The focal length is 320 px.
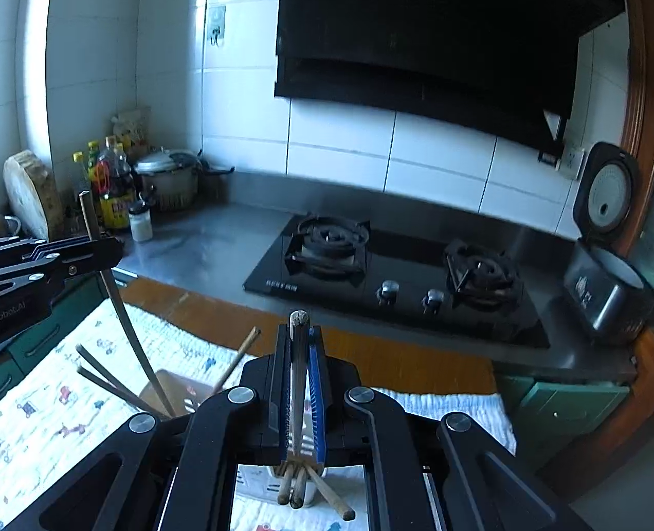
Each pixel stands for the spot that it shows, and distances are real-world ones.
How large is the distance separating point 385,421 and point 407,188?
973mm

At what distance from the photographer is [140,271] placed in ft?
2.199

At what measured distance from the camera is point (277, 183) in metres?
1.016

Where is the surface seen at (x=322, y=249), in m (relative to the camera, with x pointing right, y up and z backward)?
(-0.011, 0.040, -0.791)

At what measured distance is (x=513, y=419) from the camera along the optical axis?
61.4cm

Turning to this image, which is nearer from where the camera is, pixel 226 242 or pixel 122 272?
pixel 122 272

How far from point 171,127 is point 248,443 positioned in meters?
1.222

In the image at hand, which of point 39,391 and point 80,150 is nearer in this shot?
point 39,391

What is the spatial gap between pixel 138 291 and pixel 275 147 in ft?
2.095

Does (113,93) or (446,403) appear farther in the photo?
(113,93)

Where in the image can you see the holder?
(173, 394)

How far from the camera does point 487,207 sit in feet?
3.079

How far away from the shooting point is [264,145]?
3.237 ft

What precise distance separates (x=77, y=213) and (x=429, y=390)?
3.254 feet

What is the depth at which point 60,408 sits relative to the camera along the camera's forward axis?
319 millimetres

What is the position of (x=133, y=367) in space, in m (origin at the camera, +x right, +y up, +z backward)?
(-0.311, -0.172, -0.429)

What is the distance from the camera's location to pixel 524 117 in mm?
719

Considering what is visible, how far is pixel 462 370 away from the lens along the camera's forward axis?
0.527 meters
